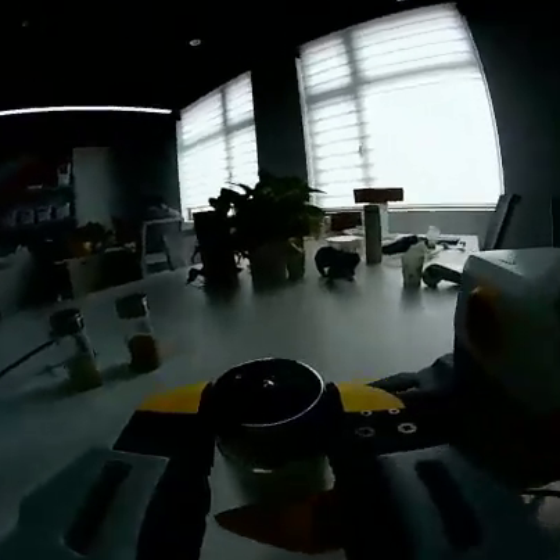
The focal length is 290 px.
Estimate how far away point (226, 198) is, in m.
0.952
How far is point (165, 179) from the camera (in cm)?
456.3
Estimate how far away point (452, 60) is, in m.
1.522
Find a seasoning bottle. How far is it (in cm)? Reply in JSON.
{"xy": [132, 308], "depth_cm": 40.3}
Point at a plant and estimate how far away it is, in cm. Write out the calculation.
Position in the image: (270, 211)
Edge pixels: (257, 182), (282, 240)
Apparent size = sqrt((282 - 257)^2 + (240 - 182)^2) = 63 px
Actual size: about 21.3 cm
Distance from the camera = focal length * actual size / apparent size = 290 * 21.3 / 63 = 98.0 cm
